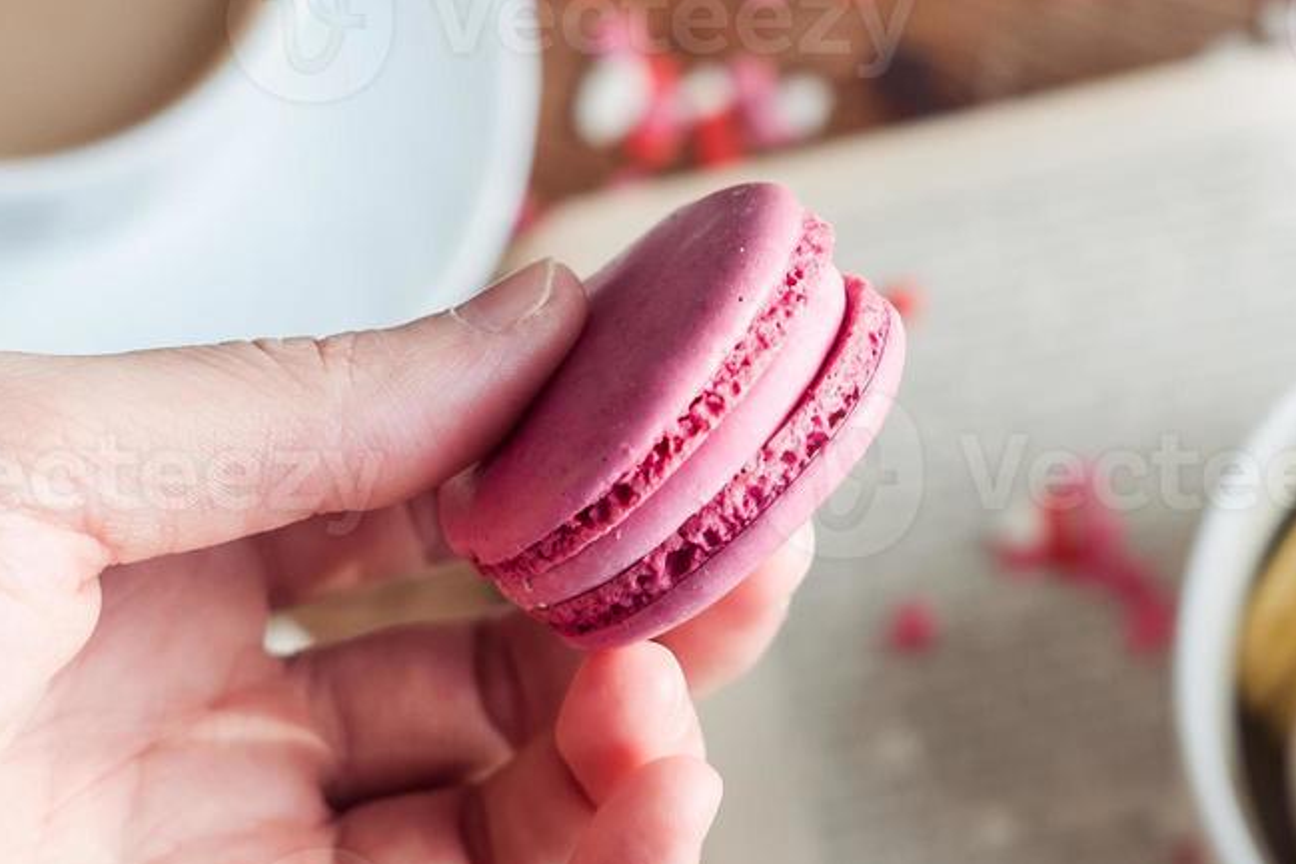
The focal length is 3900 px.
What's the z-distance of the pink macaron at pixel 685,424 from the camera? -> I'd estimate 36.0 centimetres.
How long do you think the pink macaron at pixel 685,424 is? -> close to 4.5 centimetres
